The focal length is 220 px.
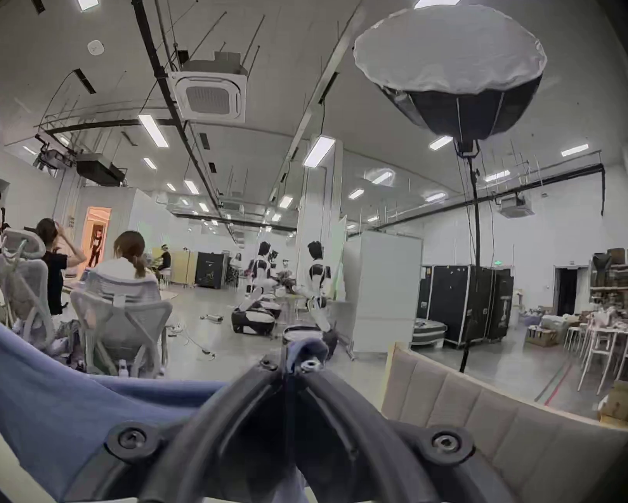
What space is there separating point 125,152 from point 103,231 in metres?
2.644

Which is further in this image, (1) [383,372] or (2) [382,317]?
(2) [382,317]

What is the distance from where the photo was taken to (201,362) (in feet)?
6.550

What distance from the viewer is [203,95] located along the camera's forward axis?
86.56 inches

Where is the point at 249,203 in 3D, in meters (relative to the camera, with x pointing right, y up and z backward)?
(-2.477, 1.858, -8.163)

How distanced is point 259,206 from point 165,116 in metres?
5.033

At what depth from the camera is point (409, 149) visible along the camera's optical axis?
227.97 inches

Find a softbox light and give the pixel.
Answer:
[450, 70]

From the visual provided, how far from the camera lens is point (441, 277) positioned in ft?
12.388

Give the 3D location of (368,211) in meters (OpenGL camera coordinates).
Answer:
(1.941, 1.406, -7.683)

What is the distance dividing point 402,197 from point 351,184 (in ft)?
7.135

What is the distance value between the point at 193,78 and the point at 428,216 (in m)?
7.749

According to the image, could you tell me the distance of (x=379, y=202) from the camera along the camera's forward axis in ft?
25.216

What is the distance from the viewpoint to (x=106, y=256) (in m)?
4.530

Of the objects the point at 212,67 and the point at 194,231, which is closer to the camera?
the point at 212,67

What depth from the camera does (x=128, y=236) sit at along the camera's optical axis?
3.386 feet

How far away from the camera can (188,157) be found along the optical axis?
5773 millimetres

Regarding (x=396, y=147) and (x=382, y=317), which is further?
(x=396, y=147)
